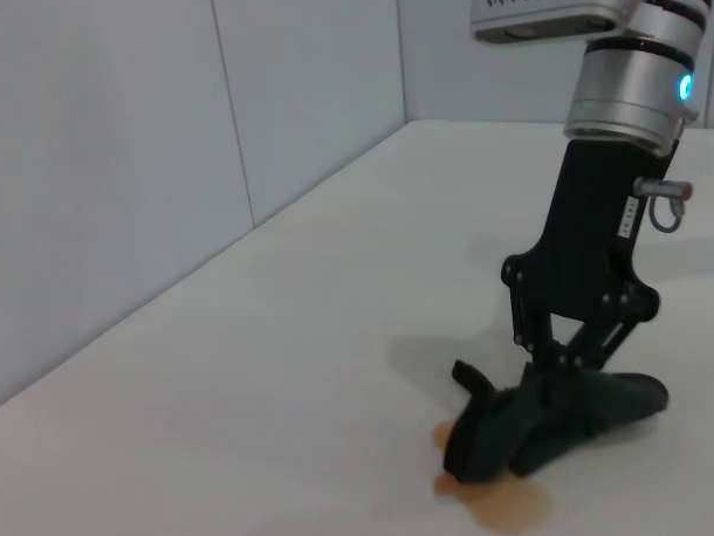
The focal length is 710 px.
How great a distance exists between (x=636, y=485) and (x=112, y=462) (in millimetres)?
305

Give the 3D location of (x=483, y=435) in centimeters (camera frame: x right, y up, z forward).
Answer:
(6.6, -8.7, 37.1)

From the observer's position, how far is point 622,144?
1.170 feet

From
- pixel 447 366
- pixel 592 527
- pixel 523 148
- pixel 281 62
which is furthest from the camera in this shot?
pixel 523 148

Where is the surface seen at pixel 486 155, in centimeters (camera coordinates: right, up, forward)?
(15.8, 13.8, 87.4)

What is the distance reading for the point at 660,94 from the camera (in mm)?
348

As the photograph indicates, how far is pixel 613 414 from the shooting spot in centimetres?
39.8

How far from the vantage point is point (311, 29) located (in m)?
0.768

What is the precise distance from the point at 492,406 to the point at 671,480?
0.359 feet

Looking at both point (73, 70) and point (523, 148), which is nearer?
point (73, 70)

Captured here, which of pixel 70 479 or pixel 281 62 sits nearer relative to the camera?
pixel 70 479

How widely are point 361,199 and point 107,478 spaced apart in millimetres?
436

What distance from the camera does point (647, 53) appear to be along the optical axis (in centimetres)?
34.7

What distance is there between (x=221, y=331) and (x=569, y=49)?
58.5cm

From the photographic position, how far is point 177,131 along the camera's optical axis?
61.3 centimetres

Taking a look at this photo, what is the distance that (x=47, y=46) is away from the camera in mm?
491

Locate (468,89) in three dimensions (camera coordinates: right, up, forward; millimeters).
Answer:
(150, 241, 966)

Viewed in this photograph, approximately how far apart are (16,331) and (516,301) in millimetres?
349

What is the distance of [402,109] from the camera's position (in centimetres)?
100.3

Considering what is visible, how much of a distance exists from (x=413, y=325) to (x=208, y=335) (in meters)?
0.162

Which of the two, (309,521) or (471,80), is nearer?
(309,521)

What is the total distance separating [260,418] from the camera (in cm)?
46.6

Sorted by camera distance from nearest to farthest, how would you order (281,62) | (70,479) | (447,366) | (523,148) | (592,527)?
(592,527) → (70,479) → (447,366) → (281,62) → (523,148)
